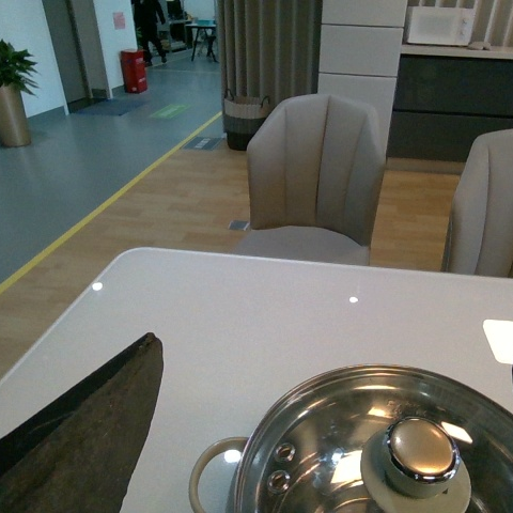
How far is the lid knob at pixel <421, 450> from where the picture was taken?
Roughly 0.265 metres.

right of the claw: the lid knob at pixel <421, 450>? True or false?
True.

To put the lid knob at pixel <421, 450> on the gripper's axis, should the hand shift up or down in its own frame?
Down.

